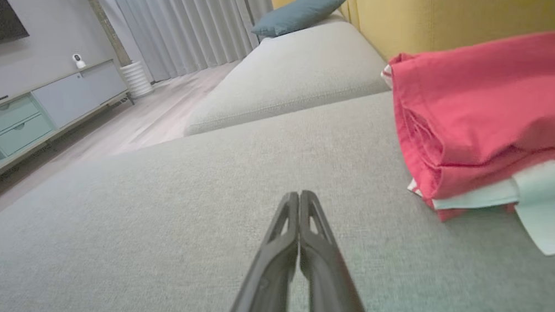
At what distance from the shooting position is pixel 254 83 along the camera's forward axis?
748mm

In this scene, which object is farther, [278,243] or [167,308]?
[167,308]

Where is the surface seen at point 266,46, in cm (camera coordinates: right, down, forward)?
(-5.0, -51.2, 132.5)

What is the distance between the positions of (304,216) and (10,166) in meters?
2.782

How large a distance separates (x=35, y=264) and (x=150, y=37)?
422.7 centimetres

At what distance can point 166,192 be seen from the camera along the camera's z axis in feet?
1.052

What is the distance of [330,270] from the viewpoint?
6.7 centimetres

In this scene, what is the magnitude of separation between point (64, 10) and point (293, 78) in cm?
334.5

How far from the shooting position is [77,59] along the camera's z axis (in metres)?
2.890

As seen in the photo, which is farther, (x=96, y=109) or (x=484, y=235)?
(x=96, y=109)

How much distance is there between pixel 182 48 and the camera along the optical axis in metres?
3.888

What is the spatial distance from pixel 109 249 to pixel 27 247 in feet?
0.472

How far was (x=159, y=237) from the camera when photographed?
10.01 inches

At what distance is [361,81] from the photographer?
2.010 ft

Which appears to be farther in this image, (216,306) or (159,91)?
(159,91)

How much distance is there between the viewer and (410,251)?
0.167 meters

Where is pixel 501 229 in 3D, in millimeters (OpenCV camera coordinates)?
(143, 47, 159)

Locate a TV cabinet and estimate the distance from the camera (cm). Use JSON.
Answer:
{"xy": [25, 117], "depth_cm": 203.7}
